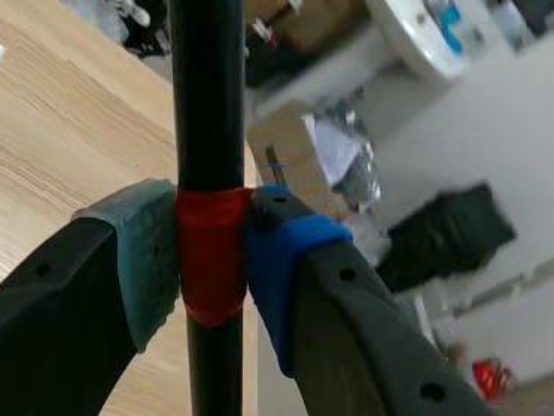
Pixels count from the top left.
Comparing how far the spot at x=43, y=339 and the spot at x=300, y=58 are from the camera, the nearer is the spot at x=43, y=339.
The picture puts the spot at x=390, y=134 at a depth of 8.0 ft.
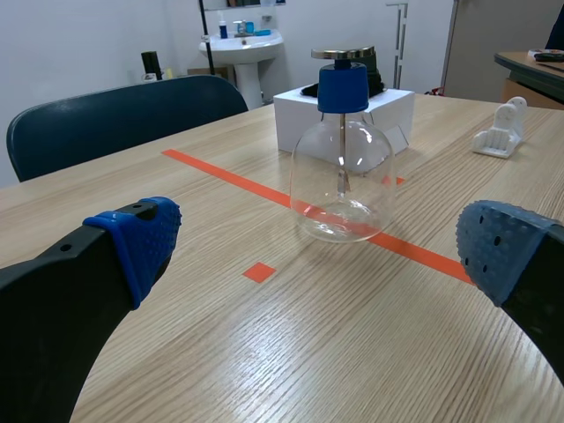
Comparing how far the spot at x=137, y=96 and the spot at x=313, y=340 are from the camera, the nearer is the spot at x=313, y=340.
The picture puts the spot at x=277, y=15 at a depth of 7.7 ft.
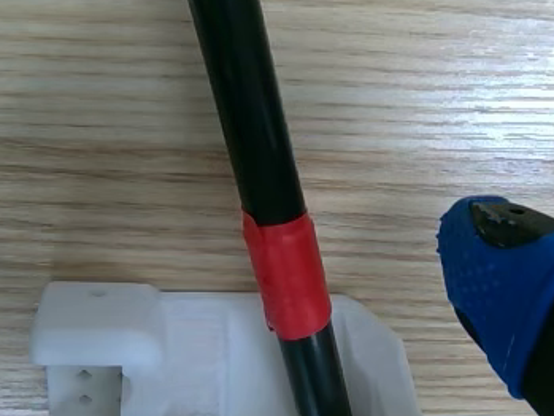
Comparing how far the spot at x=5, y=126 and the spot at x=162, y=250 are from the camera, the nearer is the spot at x=5, y=126.
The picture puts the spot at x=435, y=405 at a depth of 0.6 ft.
